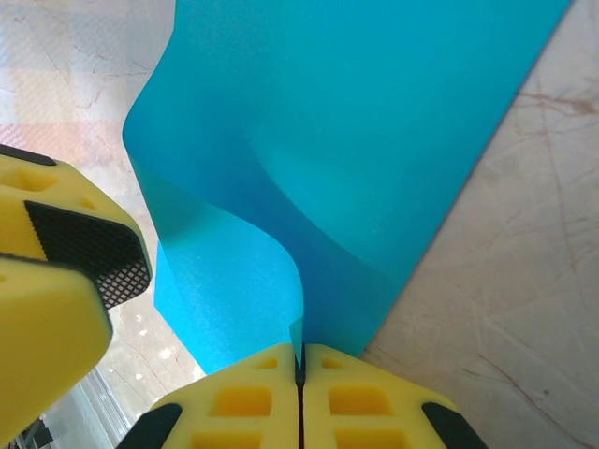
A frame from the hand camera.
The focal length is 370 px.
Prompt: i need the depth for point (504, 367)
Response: 6.5 cm

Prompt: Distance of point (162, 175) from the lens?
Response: 12.8 cm

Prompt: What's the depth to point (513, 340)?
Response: 6.3 cm

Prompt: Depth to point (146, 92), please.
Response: 12.2 cm

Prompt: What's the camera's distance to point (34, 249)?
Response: 7.4 cm

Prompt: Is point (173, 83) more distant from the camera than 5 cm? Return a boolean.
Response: true

